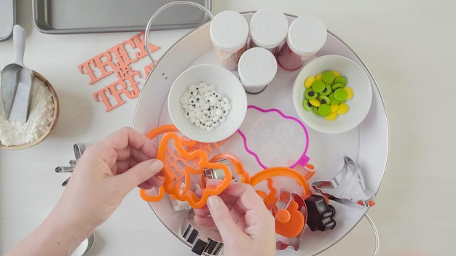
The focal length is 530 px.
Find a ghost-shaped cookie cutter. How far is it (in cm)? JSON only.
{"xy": [347, 187], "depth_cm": 65.6}
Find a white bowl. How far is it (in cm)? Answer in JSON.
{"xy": [221, 87], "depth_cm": 66.8}
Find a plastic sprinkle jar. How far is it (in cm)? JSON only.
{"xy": [229, 38], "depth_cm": 60.7}
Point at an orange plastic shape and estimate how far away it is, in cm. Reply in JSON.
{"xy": [289, 221], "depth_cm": 64.2}
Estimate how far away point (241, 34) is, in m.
0.608
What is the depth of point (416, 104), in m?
0.714
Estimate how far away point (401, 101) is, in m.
0.714
